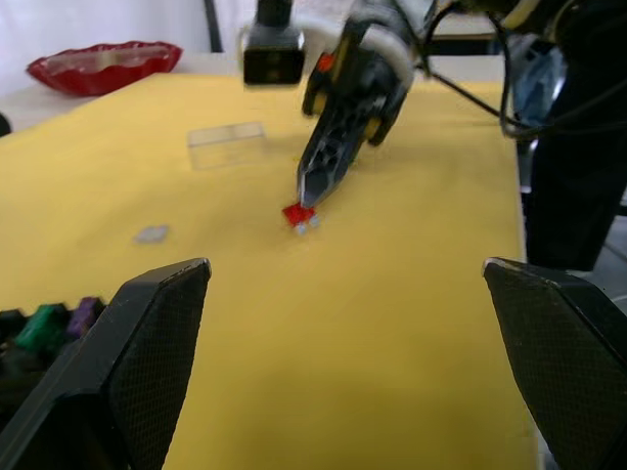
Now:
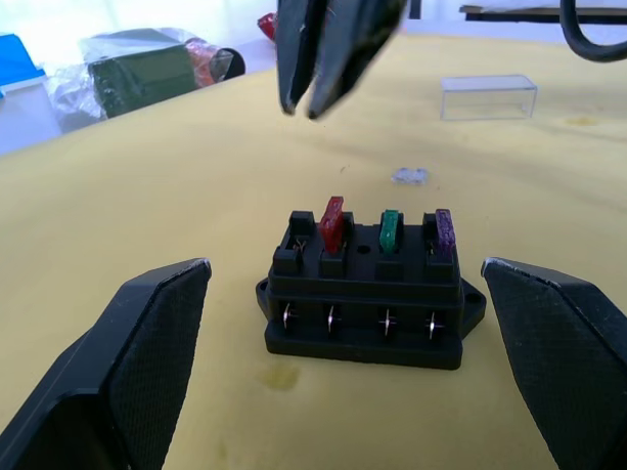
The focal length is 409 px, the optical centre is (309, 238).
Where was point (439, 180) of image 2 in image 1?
[177, 235]
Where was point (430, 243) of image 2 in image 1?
hidden
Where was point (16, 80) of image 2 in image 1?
out of view
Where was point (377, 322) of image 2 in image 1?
hidden
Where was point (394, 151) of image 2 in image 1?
[143, 210]
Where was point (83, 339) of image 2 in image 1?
on the gripper
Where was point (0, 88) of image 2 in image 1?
out of view
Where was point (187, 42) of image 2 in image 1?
out of view
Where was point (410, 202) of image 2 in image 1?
[147, 262]
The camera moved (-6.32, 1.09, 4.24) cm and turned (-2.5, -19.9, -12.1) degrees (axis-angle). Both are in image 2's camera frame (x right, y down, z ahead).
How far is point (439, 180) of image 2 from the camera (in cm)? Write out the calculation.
Same point in image 1: (177, 235)
Lens distortion: small
Without the rotation = (177, 235) rotated by (2.5, 19.9, 12.1) degrees = (327, 206)
Disparity in x = 327 − 439 = -112 px
Pixels from centre = 327 − 309 = 18 px
Depth = (focal length × move right − pixels from centre × move ahead) / disparity = (409 × (-6.32) − 18 × 4.24) / (-112) = (-2584.88 − 76.32) / (-112) = -2661.2 / (-112) = 23.8 cm
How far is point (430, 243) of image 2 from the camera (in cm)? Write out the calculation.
Same point in image 1: hidden, so can't triangulate
Depth ≈ 14.6 cm
